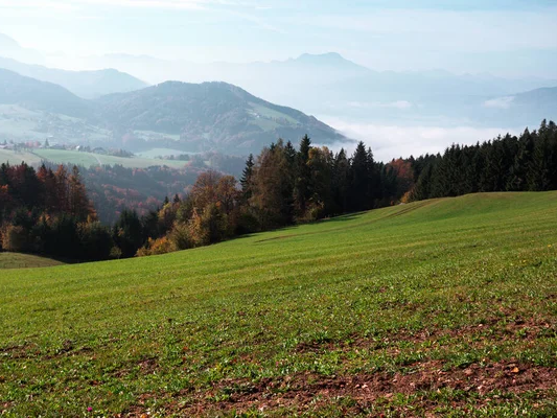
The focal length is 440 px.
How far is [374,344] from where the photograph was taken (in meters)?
13.1

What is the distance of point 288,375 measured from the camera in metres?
11.5

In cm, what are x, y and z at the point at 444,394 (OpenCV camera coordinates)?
(342, 383, 918)

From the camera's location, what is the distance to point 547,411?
8.00 metres

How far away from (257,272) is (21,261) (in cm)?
5966

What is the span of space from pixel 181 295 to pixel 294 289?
270 inches

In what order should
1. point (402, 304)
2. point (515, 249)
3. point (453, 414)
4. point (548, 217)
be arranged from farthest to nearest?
point (548, 217) > point (515, 249) > point (402, 304) > point (453, 414)

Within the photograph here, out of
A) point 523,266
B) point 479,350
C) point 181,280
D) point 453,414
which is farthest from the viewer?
point 181,280

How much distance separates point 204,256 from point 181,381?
37006mm

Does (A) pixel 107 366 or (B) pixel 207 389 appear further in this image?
(A) pixel 107 366

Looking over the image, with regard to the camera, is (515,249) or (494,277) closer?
(494,277)

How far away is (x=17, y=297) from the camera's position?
3025 cm

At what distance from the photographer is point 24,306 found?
26.3 meters

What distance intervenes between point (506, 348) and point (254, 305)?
11.5 meters

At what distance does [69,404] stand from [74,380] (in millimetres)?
2104

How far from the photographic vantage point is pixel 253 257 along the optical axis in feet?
130

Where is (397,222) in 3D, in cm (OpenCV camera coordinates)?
(1748, 194, 6527)

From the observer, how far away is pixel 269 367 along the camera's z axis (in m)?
12.2

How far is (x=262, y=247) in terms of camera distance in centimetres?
5184

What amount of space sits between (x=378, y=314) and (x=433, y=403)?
719 cm

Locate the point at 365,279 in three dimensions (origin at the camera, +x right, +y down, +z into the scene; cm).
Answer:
(454, 370, 2323)

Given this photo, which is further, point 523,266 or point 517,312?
point 523,266

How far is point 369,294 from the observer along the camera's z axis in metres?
19.4
